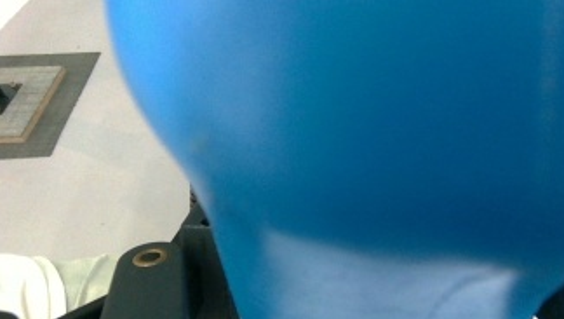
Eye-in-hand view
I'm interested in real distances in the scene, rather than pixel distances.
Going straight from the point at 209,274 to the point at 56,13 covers 247.4 centimetres.
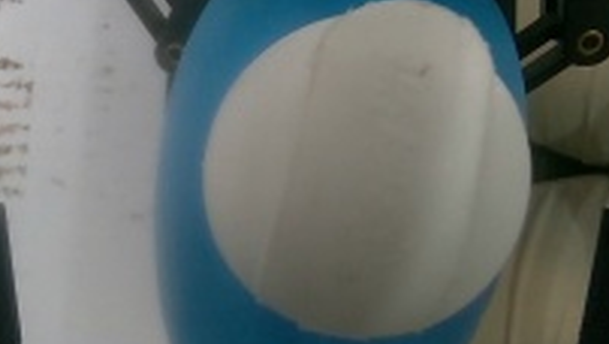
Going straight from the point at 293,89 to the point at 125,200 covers 28.3 centimetres.
